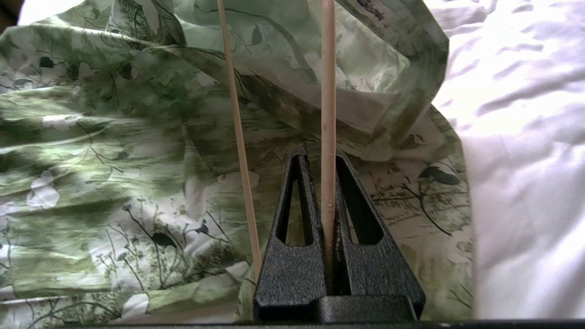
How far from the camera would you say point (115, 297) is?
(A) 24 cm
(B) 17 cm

A

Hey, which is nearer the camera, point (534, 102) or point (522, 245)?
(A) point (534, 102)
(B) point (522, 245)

B

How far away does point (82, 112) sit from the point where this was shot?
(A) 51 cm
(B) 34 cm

B

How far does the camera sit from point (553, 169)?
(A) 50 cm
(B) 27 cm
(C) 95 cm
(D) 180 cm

B

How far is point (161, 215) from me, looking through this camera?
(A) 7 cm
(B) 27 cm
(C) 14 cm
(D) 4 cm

B

